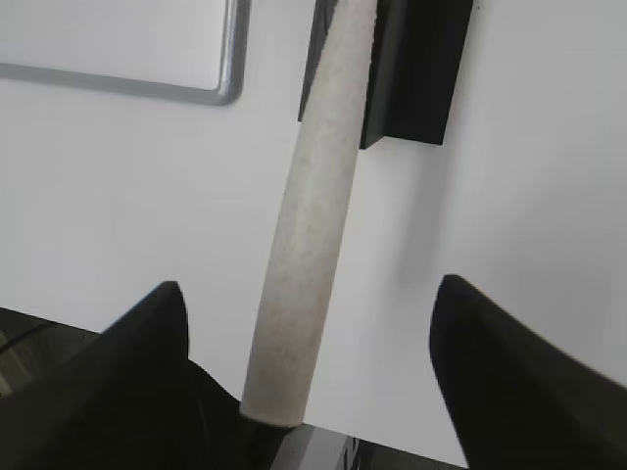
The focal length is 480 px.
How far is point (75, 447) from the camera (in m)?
0.07
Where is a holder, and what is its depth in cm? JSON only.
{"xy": [415, 69], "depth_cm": 24.0}
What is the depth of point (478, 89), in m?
0.24
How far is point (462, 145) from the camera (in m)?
0.25
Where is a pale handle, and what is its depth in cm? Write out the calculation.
Pixel: (308, 215)
Edge pixels: (281, 203), (346, 217)
Size in the image = √((346 - 281)² + (217 - 203)²) = 66 px
Real size ≈ 1.8 cm
Distance from the camera = focal length × real size / size in the image = 480 × 1.8 / 66 = 13.1 cm
